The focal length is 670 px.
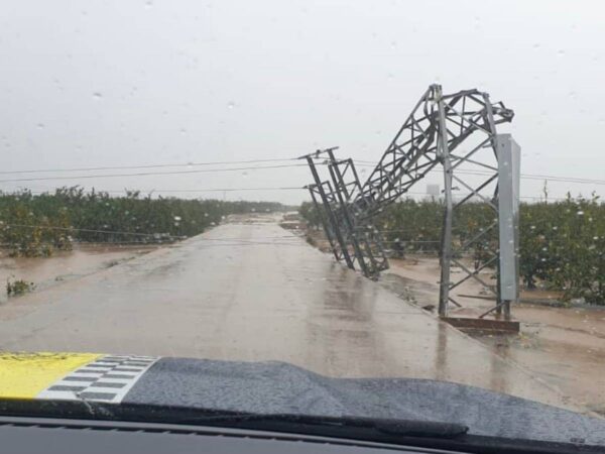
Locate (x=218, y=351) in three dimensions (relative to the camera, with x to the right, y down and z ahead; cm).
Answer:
(-98, 145, 782)

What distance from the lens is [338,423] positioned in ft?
7.03

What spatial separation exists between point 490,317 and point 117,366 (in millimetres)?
11193

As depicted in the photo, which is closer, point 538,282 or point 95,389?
point 95,389

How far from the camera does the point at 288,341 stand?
8648 millimetres

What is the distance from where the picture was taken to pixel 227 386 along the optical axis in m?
2.50

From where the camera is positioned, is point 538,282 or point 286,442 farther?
point 538,282

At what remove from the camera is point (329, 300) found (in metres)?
13.2

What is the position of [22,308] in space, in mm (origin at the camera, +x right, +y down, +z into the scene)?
(-4559, 1323, 10938)

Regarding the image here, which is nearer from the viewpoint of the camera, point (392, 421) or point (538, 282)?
point (392, 421)

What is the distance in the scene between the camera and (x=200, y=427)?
2.04 meters

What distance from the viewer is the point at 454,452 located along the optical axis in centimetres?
207

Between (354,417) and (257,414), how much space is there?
32 centimetres

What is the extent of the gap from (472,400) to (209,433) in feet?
4.82

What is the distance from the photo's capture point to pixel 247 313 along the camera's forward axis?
10977mm

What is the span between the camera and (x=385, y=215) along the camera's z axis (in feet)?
115

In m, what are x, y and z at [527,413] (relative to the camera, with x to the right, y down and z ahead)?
(0.94, 0.78, 2.81)

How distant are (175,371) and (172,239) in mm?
36586

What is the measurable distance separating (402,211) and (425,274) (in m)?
11.9

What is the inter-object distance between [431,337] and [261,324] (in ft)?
8.06

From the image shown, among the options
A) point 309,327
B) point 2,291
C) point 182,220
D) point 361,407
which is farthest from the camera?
point 182,220

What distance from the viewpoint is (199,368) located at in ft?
9.32

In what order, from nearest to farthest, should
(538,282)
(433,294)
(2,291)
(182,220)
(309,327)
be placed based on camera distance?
(309,327) → (2,291) → (433,294) → (538,282) → (182,220)
